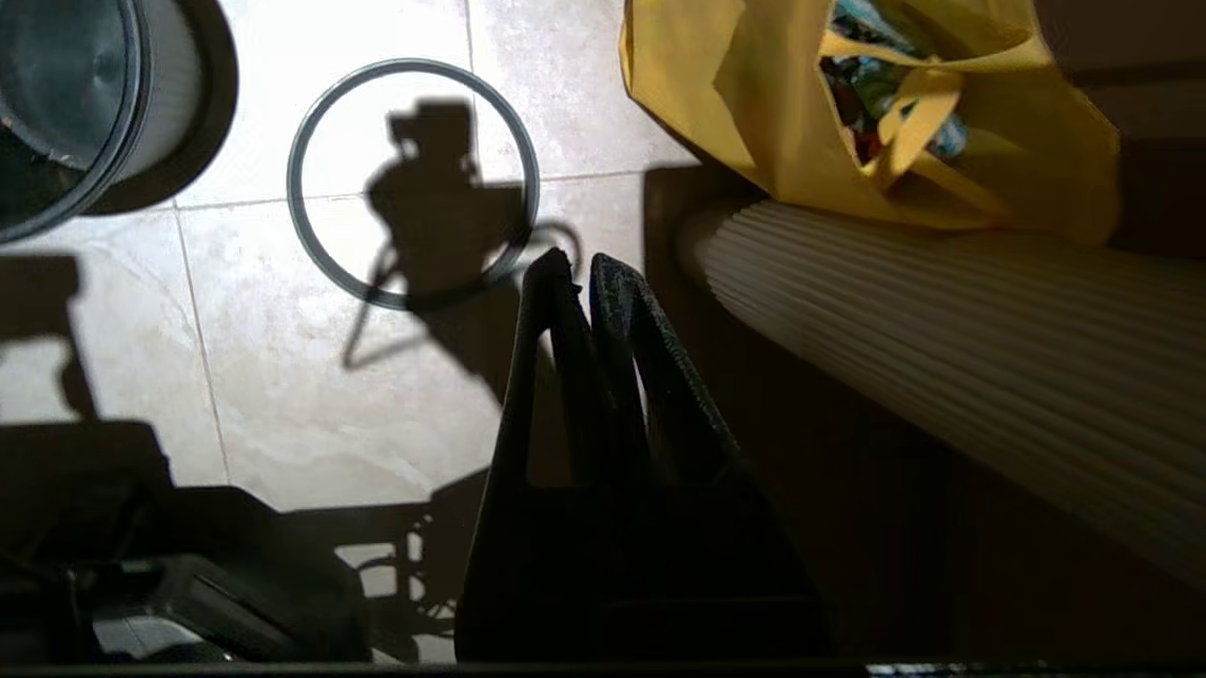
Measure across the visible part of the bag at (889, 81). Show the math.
Real size ≈ 36.9 cm
Edge pixels: (625, 81), (1065, 81)
Apparent size = 1065 - 625 = 440 px
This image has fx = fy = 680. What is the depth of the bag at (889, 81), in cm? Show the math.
Distance = focal length * real size / apparent size = 680 * 36.9 / 440 = 57.0 cm
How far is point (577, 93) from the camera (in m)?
0.71
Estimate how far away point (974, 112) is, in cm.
56.6
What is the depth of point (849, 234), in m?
0.52
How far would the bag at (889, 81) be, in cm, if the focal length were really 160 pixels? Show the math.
Distance = focal length * real size / apparent size = 160 * 36.9 / 440 = 13.4 cm
